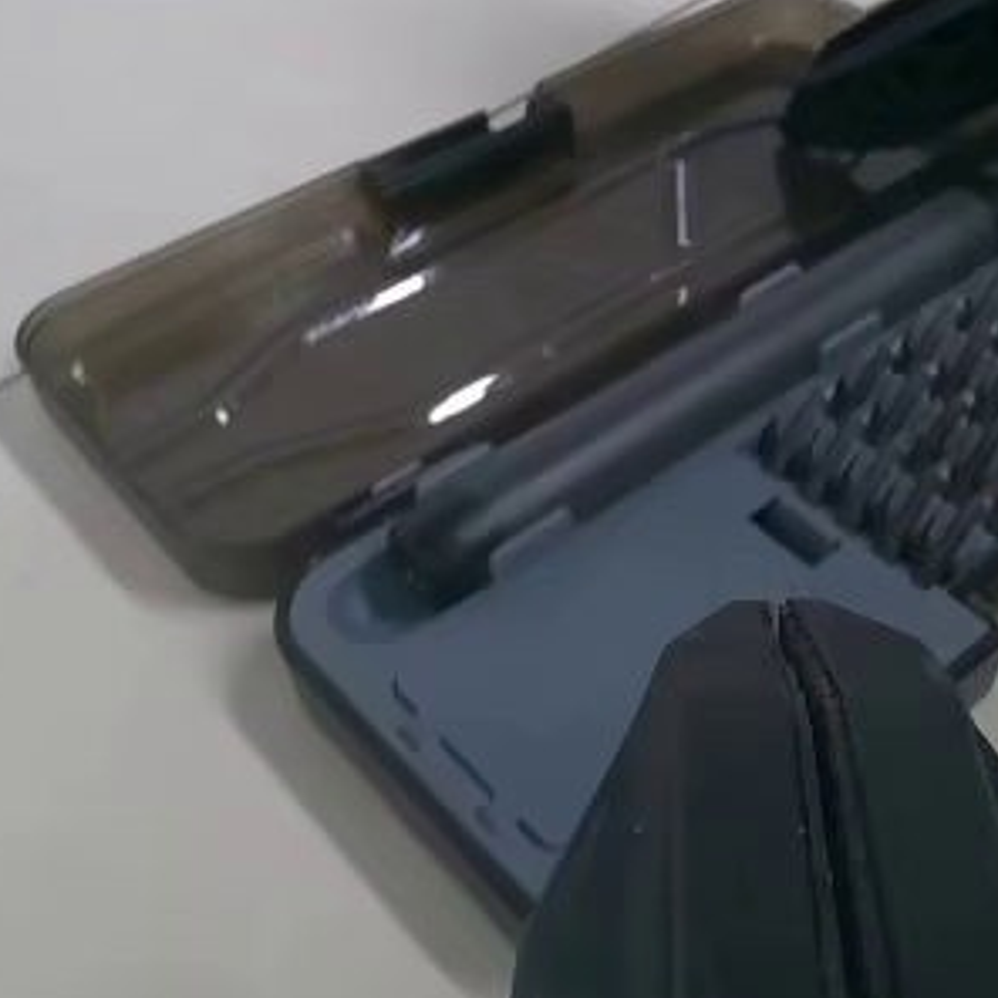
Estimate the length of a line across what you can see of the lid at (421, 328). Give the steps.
Actual size ~ 16.3 cm
Edges: (105, 470), (797, 160)
Size in pixels = sqrt((797 - 105)**2 + (470 - 160)**2) = 758 px
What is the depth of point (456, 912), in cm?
19.1
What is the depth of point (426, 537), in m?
0.211
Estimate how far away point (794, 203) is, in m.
0.291
